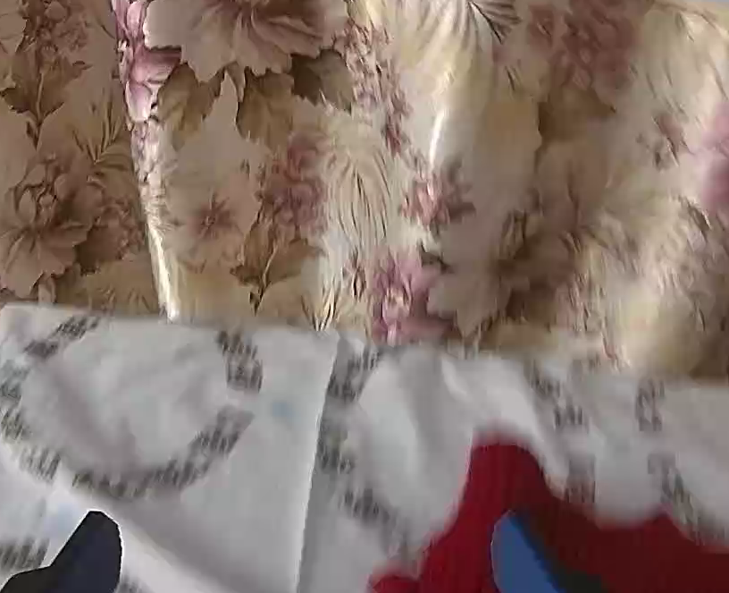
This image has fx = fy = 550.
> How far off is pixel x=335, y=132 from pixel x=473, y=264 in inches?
6.7
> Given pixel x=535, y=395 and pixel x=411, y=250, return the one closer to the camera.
pixel x=535, y=395
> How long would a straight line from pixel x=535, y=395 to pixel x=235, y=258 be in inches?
12.6
